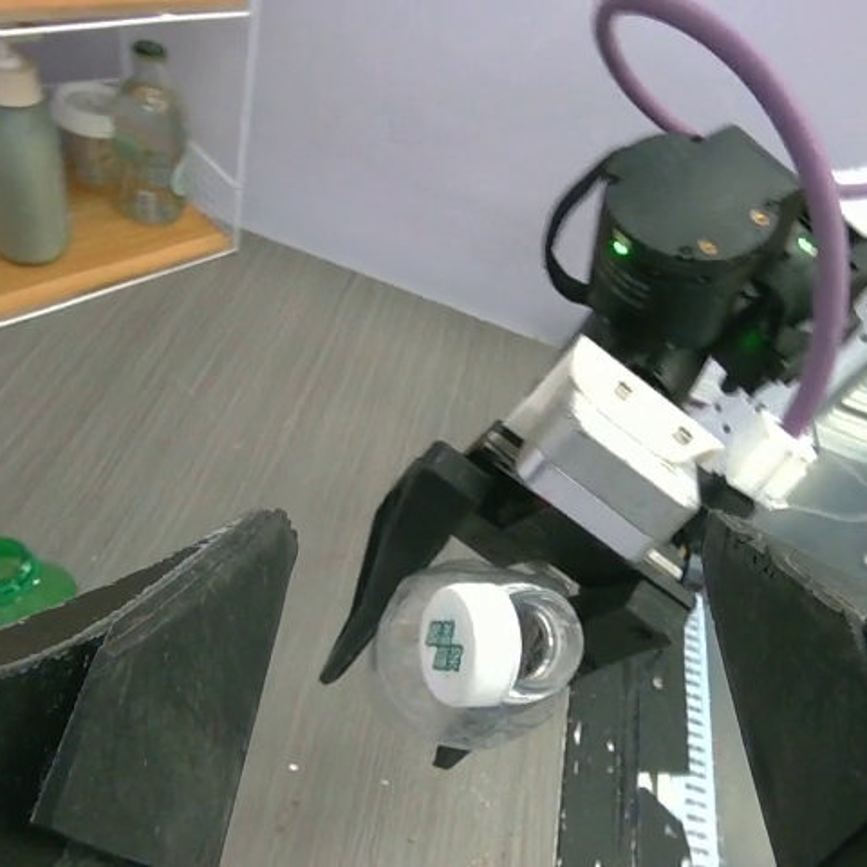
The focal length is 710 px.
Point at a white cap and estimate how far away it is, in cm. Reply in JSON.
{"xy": [470, 627], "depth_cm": 17.7}
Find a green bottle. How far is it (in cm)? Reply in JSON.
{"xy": [6, 587], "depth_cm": 33.4}
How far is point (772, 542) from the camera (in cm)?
11.8
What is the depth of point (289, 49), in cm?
67.3
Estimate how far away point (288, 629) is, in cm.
51.9
